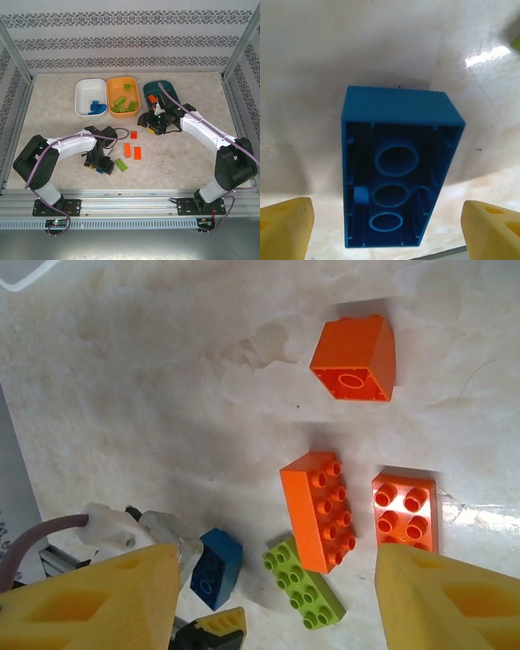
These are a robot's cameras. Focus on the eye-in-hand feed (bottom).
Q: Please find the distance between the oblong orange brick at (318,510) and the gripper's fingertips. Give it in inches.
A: Estimated at 5.1 in.
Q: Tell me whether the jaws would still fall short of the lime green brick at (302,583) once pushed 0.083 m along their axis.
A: yes
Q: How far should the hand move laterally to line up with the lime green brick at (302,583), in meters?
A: About 0.019 m right.
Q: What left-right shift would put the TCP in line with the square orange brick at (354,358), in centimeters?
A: Looks like 3.7 cm right.
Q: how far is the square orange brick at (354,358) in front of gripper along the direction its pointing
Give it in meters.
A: Roughly 0.105 m.
